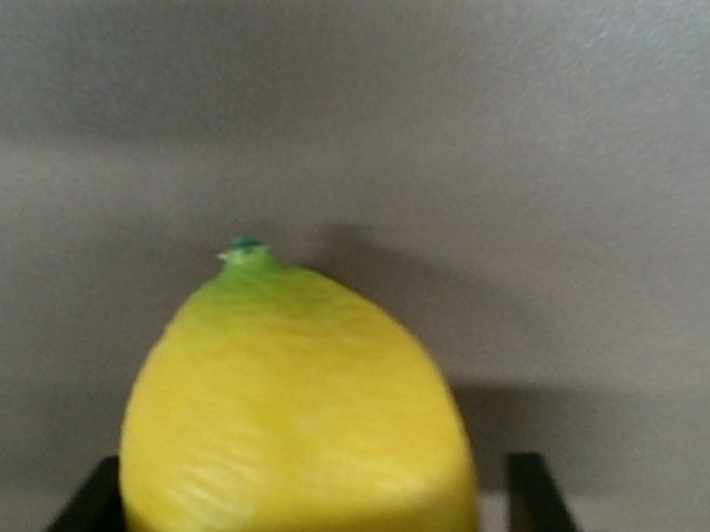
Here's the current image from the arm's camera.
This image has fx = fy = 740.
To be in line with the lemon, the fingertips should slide 0.001m to the left.
